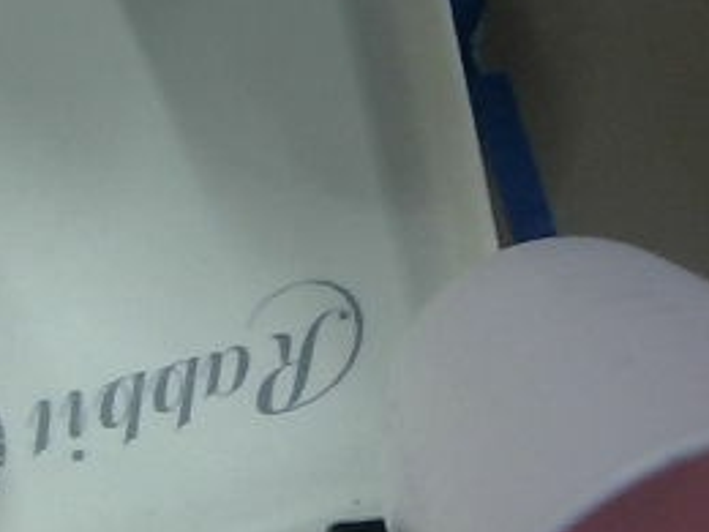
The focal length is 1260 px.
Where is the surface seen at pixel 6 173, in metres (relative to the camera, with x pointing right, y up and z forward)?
(-0.068, 0.018, 0.246)

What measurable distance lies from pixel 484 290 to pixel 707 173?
0.122 metres

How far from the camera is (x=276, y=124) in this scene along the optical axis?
0.256 m

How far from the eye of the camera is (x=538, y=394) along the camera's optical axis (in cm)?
14.7

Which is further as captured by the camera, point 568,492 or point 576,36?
point 576,36

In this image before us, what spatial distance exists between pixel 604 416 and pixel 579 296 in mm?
33

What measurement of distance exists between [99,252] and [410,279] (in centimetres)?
6.6

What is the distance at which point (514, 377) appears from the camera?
0.503 ft

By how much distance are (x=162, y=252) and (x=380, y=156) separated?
49mm

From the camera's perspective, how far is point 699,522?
0.624 ft

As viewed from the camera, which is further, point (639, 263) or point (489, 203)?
point (489, 203)

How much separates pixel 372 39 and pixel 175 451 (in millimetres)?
96

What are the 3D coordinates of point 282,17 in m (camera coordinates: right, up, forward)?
(-0.014, 0.050, 0.250)

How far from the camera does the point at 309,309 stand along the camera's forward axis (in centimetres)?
26.9

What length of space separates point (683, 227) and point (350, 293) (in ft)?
0.257

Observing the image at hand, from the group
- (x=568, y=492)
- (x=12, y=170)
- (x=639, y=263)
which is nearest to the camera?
(x=568, y=492)

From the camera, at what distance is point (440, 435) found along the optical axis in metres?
0.157

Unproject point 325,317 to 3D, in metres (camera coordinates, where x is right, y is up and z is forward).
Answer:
(-0.006, -0.011, 0.270)

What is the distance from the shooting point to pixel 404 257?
270 mm

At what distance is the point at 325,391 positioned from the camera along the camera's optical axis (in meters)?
0.275

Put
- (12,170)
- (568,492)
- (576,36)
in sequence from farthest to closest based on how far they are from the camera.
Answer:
(576,36) > (12,170) > (568,492)

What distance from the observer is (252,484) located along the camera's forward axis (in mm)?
277
